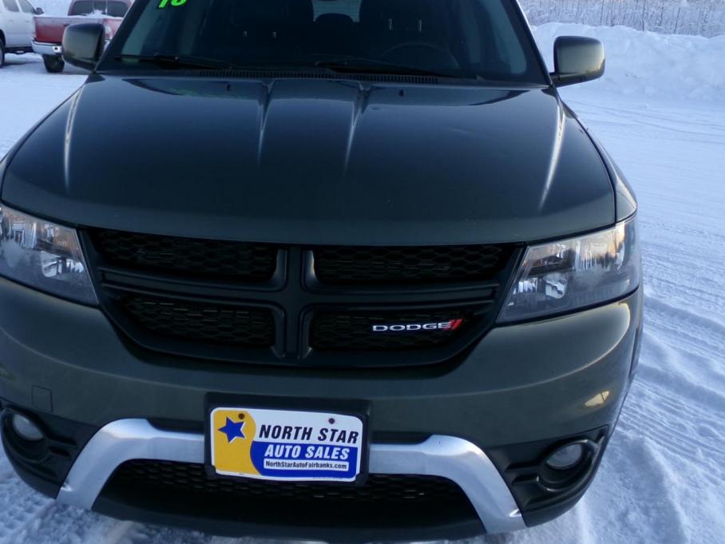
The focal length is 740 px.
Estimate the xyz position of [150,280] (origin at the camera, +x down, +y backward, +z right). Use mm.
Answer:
(19, -1594, -462)

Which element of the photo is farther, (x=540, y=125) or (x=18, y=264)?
(x=540, y=125)

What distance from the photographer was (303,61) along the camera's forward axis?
262 cm

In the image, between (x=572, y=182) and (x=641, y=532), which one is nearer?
(x=572, y=182)

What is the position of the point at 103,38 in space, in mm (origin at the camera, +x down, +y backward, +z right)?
(-926, -2877, -1028)

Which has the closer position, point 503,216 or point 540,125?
point 503,216

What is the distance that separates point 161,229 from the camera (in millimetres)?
1577

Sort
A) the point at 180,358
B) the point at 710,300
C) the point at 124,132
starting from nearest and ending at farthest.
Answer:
1. the point at 180,358
2. the point at 124,132
3. the point at 710,300

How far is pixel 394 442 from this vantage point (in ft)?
5.20

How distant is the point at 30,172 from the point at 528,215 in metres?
1.19

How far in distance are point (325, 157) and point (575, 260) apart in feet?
2.04

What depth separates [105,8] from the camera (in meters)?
17.8

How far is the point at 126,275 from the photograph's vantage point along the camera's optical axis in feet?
5.26

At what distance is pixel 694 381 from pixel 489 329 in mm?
1792

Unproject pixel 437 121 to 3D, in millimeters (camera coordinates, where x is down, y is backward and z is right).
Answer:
(-419, -2081, 205)

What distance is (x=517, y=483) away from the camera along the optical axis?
5.56ft

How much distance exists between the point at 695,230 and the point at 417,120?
377cm

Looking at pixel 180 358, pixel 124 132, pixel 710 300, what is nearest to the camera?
pixel 180 358

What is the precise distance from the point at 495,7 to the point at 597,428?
189 centimetres

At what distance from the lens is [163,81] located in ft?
7.95

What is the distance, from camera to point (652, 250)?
187 inches

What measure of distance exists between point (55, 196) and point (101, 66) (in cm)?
119

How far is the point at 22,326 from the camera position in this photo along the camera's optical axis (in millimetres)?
1654
